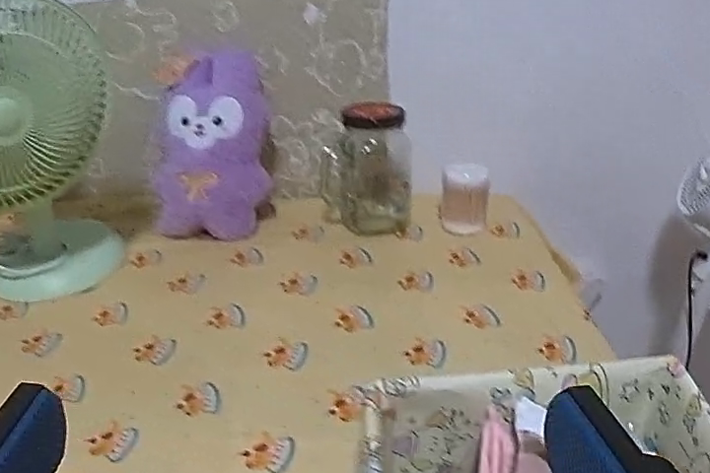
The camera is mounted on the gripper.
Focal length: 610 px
- Pushing the purple plush toy rightward: does that bring it nearer the image centre?
- Yes.
- Suppose another picture is butted against this photo's left edge. Is the purple plush toy nearer that shared border than the opposite edge?
- Yes.
